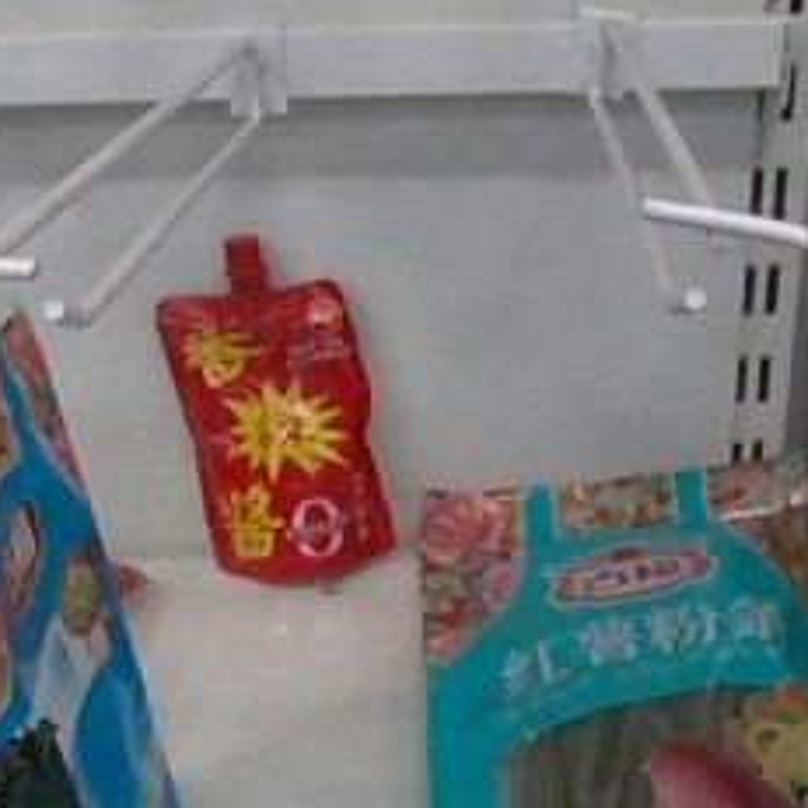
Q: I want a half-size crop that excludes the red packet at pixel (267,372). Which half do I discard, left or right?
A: left
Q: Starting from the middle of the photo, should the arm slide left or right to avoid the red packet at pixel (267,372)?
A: right
